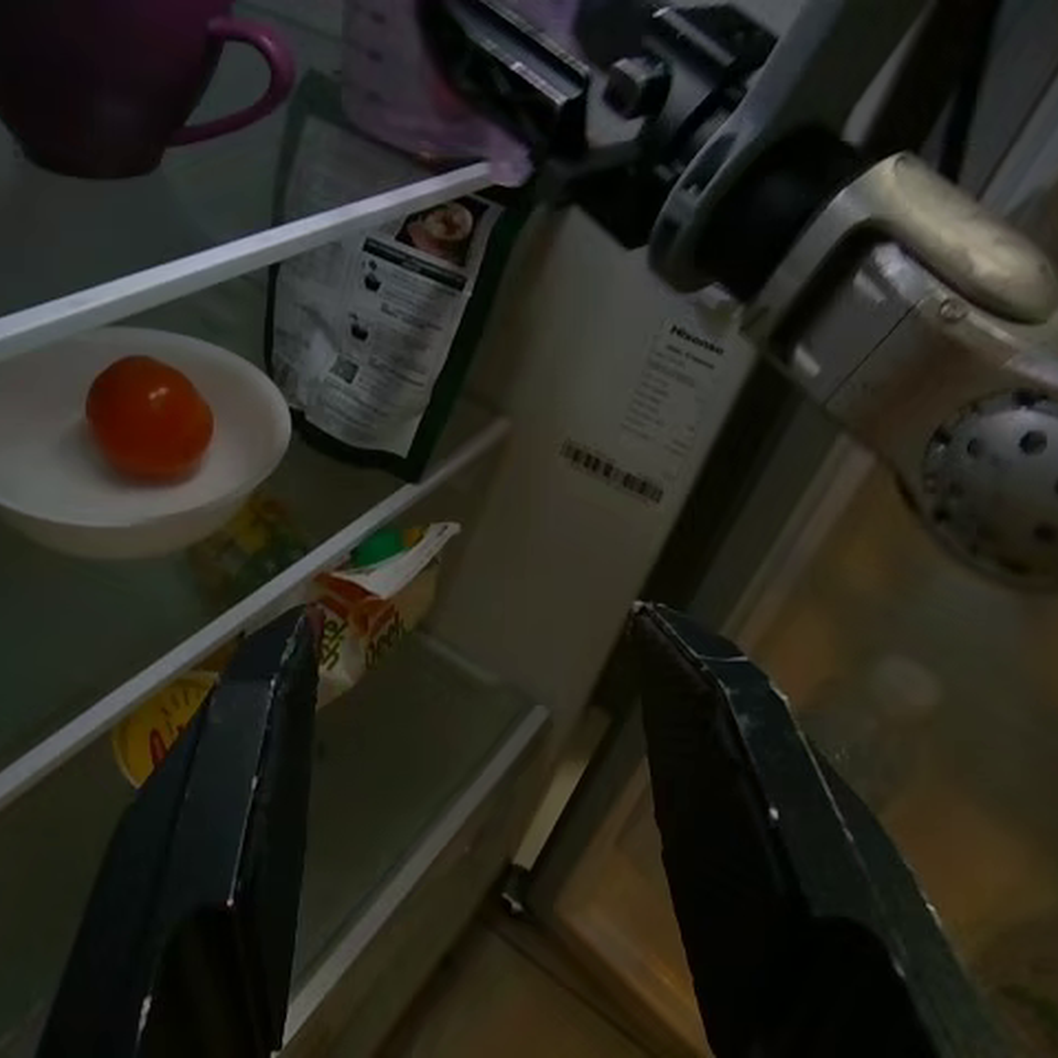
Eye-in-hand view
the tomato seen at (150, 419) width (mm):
63
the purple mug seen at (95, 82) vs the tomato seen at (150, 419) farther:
tomato
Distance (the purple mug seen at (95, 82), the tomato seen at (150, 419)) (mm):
176
